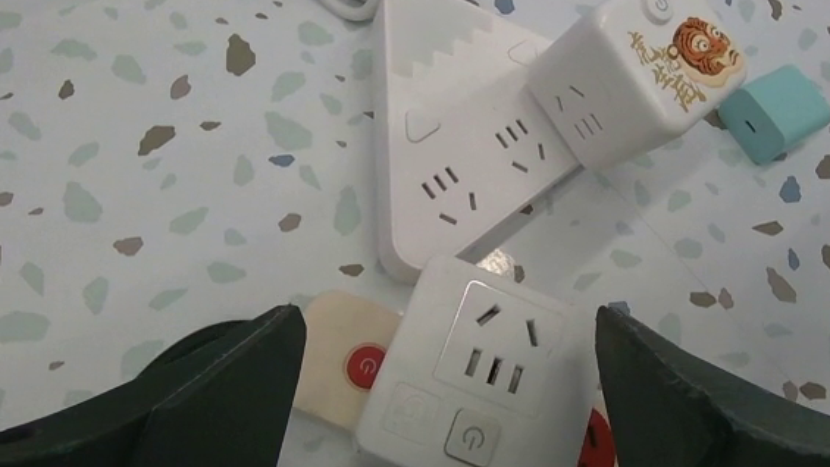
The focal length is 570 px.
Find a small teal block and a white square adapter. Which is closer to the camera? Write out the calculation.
Small teal block: pixel (782, 107), depth ~ 30.3 cm
White square adapter: pixel (485, 394), depth ~ 15.5 cm
Depths: 15.5 < 30.3
Closer to the camera: white square adapter
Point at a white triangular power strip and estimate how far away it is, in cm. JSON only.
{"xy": [467, 149], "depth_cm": 24.7}
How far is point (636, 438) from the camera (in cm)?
11.1
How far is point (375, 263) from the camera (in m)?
0.256
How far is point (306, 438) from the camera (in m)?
0.224
